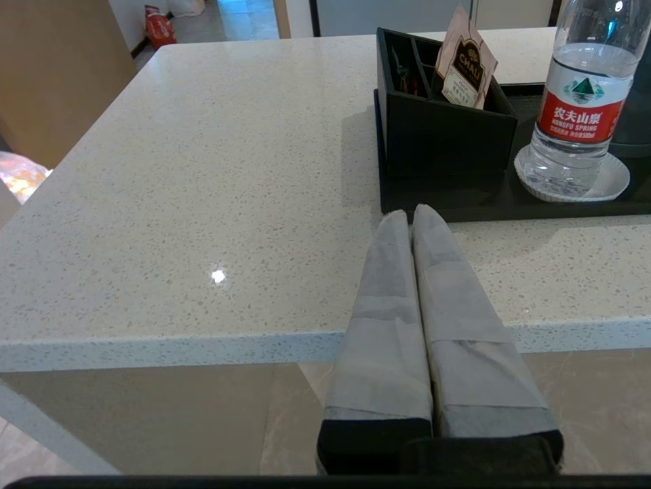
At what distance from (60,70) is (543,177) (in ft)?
7.606

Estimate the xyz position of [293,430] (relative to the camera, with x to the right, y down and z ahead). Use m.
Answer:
(-0.081, 0.482, 1.151)

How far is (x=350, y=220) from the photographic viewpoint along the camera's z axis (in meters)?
0.393

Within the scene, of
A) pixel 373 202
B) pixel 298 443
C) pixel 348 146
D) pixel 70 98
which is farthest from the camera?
pixel 70 98

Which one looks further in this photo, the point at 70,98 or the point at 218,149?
the point at 70,98

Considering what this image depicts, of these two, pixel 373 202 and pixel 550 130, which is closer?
pixel 550 130

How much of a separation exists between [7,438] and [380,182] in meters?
1.292

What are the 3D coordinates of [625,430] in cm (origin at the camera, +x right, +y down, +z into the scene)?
(74.0, 45.9, 100.3)

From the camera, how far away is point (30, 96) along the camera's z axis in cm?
189.8

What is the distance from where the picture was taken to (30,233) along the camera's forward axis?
0.429 metres

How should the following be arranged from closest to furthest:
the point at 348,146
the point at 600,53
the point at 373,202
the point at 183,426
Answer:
the point at 600,53 → the point at 373,202 → the point at 348,146 → the point at 183,426

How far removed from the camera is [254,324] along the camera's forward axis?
32.1 centimetres

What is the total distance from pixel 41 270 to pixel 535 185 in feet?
1.411

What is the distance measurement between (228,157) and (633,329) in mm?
409

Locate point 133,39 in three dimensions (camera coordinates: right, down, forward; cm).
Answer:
(-124.6, -134.0, 301.7)

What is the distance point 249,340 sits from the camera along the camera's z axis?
0.319 meters

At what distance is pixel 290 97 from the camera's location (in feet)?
1.921

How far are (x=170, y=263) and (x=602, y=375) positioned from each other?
46.69 inches

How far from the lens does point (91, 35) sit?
2.349 metres

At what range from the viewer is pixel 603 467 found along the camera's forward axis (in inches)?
37.50

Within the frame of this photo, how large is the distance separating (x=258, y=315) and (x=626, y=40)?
0.329 meters

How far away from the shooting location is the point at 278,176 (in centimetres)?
45.4

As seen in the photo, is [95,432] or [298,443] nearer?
[95,432]
